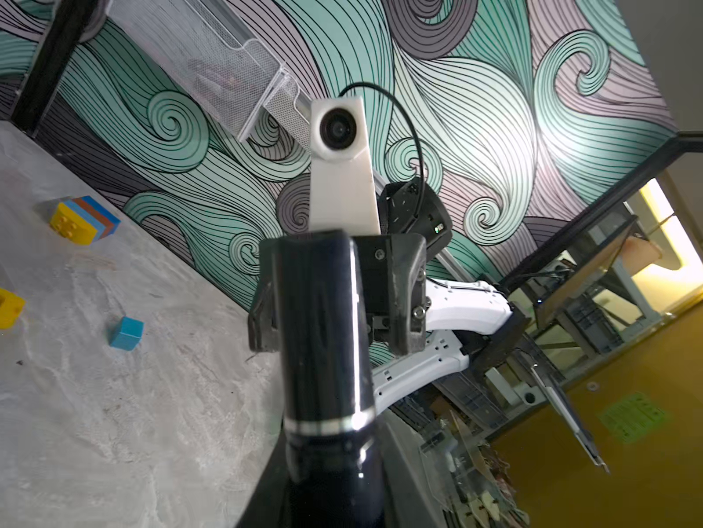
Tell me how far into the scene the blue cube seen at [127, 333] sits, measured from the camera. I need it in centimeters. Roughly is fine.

Around 40 cm

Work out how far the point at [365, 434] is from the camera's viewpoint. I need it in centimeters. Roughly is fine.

Around 6 cm

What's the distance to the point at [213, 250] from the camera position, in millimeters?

Around 724 mm

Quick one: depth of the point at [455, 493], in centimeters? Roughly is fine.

Around 78 cm

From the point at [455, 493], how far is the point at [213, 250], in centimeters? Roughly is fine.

Around 86 cm

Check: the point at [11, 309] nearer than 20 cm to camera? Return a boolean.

False

